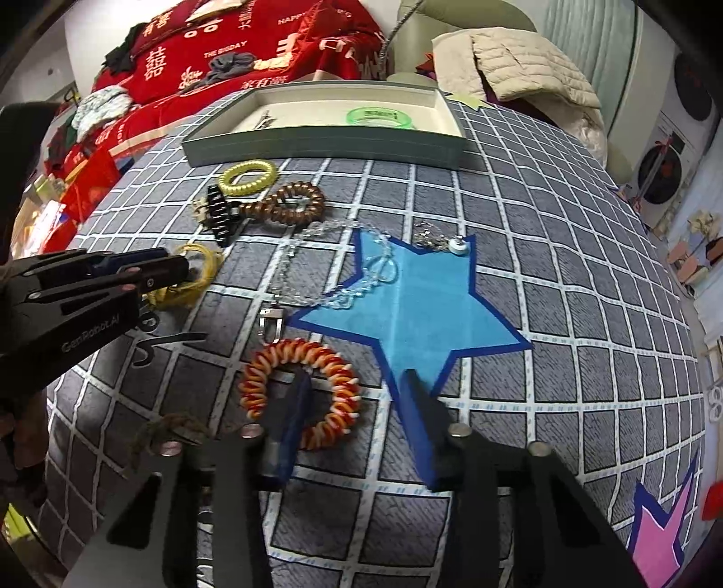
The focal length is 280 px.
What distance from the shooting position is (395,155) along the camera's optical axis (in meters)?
0.223

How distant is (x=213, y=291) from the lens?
157mm

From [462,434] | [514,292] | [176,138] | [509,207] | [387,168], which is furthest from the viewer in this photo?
[176,138]

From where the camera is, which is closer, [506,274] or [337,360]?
[337,360]

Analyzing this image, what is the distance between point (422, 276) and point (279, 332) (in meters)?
0.088

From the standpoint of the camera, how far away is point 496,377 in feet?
0.419

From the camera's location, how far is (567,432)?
0.354 ft

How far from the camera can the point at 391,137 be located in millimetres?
207

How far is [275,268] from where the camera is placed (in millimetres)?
165

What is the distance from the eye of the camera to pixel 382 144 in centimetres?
21.5

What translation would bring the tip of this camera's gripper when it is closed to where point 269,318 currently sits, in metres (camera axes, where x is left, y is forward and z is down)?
(0.047, 0.016, -0.032)

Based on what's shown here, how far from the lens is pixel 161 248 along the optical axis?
16.3 cm

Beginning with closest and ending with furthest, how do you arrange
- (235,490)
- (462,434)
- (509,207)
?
(235,490)
(462,434)
(509,207)

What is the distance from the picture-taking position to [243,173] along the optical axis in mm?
228

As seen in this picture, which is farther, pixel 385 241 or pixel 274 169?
pixel 274 169

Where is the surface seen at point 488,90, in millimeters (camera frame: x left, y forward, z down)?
(-342, 479, -553)

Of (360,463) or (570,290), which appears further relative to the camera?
(570,290)

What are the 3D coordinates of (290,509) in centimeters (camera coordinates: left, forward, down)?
(2.8, 9.7, 8.8)

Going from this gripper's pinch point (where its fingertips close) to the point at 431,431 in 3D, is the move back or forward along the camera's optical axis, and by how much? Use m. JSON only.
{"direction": "back", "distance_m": 0.049}

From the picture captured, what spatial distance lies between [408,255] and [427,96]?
1.068 ft

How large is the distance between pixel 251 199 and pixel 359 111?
0.184 m

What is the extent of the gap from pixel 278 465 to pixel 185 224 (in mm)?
207

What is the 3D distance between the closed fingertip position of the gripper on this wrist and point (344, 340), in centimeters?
2.4

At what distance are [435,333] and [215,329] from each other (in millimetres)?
121

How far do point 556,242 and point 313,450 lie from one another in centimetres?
23.0

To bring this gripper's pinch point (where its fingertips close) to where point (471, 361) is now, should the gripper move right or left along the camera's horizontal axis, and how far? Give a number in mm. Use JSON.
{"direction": "right", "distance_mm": 59}

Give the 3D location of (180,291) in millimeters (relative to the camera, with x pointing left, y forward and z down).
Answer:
(110, 152, -11)
